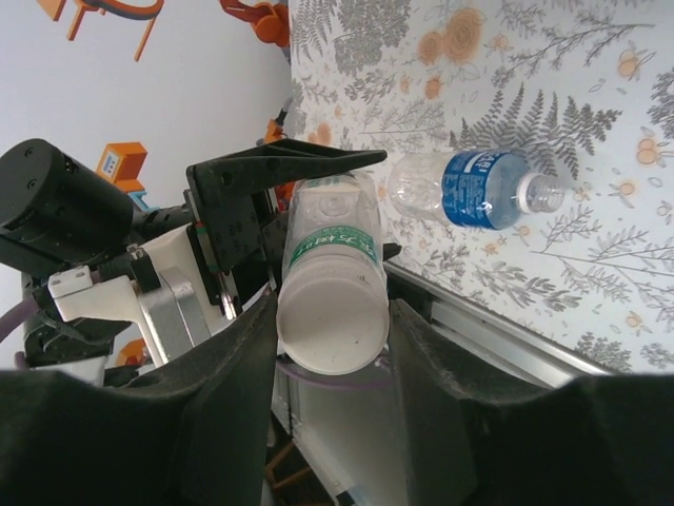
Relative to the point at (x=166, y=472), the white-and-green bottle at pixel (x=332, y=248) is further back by 9.6 cm.
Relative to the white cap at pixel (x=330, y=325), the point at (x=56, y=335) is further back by 15.8 cm.
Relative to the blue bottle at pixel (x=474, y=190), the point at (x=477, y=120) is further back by 5.8 cm.
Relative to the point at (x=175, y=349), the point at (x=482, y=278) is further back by 20.7 cm.
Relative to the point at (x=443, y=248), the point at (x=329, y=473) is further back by 41.8 cm.
